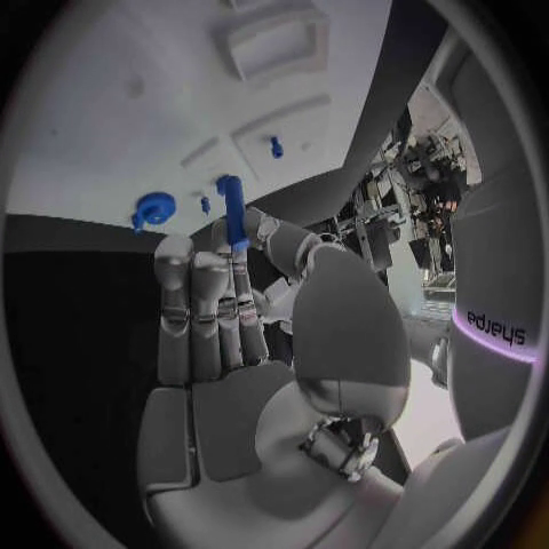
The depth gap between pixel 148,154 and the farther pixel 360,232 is 100.7 centimeters.
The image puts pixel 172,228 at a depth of 27.6 centimeters.
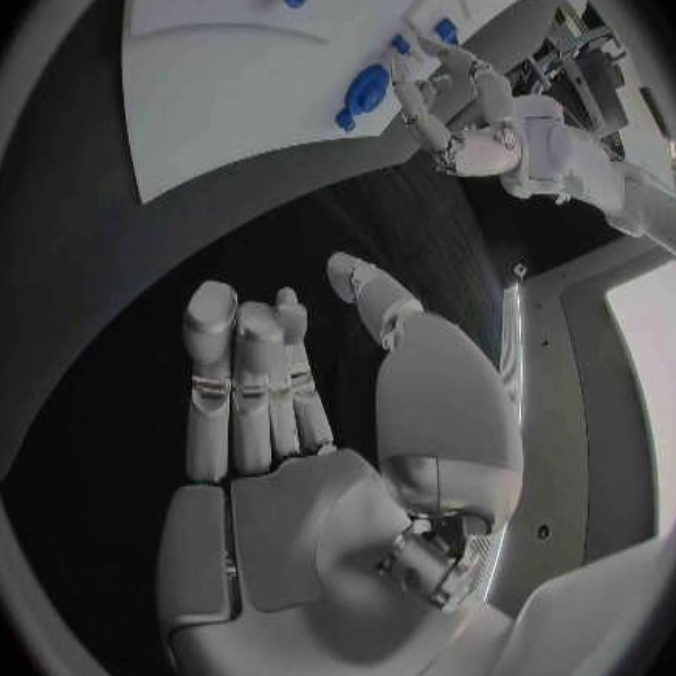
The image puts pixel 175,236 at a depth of 18.6 centimeters.
